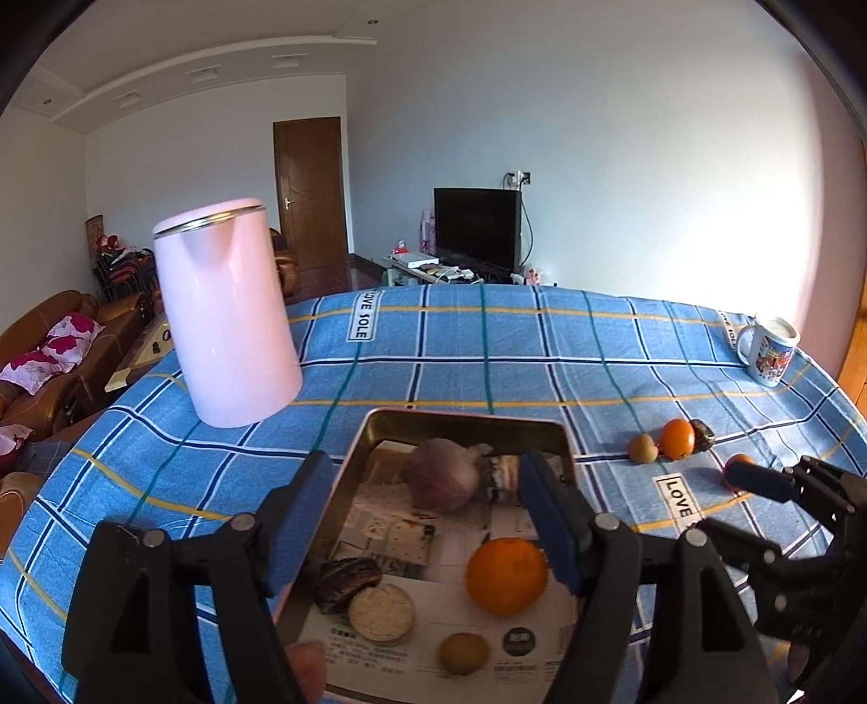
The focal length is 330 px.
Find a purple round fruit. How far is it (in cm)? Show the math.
Pixel: (442, 474)
Endpoints: (405, 465), (478, 488)
Span in the image = √((478 - 405)² + (488 - 465)²) = 77 px
True span ≈ 5.1 cm
Distance from the camera = focal length × true span / span in the image = 330 × 5.1 / 77 = 21.9 cm
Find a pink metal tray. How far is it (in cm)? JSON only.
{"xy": [465, 419], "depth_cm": 24.1}
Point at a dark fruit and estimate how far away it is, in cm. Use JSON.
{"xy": [703, 435], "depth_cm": 22.7}
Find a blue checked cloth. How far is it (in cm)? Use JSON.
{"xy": [487, 352], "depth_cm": 39.2}
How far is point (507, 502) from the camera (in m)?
0.220
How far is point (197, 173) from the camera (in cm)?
267.9
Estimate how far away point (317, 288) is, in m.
3.422
